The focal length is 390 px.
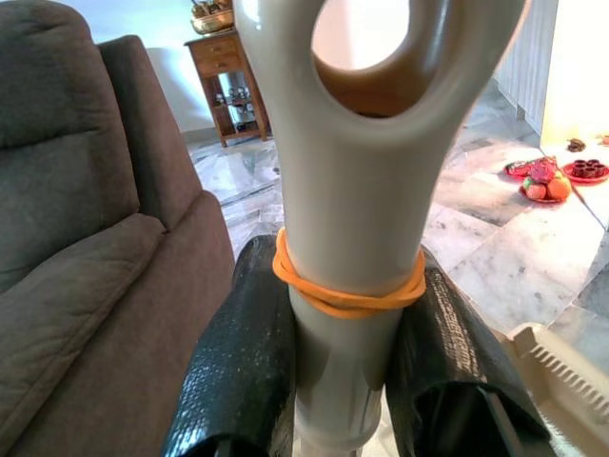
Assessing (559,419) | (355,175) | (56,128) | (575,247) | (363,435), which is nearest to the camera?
(355,175)

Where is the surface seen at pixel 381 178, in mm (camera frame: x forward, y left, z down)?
(60, -11, -7)

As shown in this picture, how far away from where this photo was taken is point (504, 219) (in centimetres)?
133.6

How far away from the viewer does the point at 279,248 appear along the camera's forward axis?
69 mm

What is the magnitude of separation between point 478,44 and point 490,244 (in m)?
1.32

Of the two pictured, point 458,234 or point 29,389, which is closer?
point 29,389

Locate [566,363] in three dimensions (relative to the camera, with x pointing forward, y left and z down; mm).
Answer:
(425, -282, 149)

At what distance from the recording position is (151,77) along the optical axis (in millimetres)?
848

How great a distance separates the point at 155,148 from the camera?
0.84 m

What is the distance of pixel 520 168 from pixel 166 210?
128.7 cm

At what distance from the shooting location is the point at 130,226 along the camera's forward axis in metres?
0.79

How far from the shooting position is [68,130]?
0.77 m

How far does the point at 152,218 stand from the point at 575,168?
4.605 feet

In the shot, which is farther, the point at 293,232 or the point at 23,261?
the point at 23,261

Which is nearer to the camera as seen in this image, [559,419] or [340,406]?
[340,406]

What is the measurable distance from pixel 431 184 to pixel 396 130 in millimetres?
13

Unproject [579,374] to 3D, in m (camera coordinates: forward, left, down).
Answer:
(0.418, -0.292, 0.159)

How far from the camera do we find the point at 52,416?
50.3cm

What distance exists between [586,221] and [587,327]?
44.2 centimetres

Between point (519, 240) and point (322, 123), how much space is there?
4.441ft

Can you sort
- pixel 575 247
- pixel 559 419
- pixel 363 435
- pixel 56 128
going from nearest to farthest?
1. pixel 363 435
2. pixel 559 419
3. pixel 56 128
4. pixel 575 247

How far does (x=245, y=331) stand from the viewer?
6.3 centimetres

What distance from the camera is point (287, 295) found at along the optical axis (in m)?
0.07
